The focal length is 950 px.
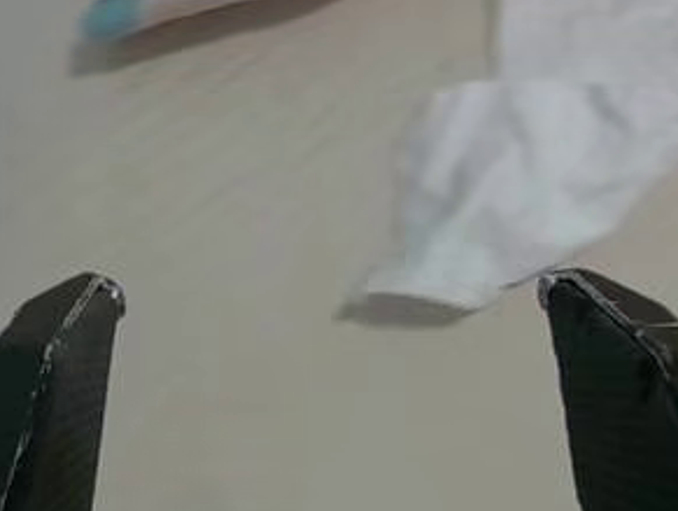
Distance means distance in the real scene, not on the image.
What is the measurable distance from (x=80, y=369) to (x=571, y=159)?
0.275m

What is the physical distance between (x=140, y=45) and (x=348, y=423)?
0.203m

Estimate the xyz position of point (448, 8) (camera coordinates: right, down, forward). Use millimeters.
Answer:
(45, -102, 393)

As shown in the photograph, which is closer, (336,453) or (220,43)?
(336,453)

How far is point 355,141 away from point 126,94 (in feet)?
0.367

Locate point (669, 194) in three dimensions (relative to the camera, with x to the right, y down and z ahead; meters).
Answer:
(0.116, -0.022, 0.347)

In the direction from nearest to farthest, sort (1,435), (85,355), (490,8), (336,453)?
(1,435) → (85,355) → (336,453) → (490,8)

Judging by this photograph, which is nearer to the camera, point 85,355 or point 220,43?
point 85,355

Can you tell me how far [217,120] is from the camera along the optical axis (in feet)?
1.324

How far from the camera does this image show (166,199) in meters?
0.394

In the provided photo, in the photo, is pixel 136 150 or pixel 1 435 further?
pixel 136 150

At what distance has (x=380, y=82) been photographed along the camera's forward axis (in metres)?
0.389

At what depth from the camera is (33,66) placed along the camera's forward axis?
0.444 m

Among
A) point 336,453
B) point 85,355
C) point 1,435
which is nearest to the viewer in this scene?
point 1,435

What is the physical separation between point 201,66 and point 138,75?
1.21 inches

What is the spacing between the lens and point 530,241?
0.337 m

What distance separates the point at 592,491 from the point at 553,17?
0.302 m

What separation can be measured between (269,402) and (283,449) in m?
0.018

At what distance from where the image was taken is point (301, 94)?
1.305 feet

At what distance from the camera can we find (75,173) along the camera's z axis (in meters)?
0.411

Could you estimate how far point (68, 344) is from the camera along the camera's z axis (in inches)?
3.59

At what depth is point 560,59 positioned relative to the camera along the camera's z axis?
36.5 centimetres

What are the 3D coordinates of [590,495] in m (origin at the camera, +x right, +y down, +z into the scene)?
(0.026, 0.025, 0.103)
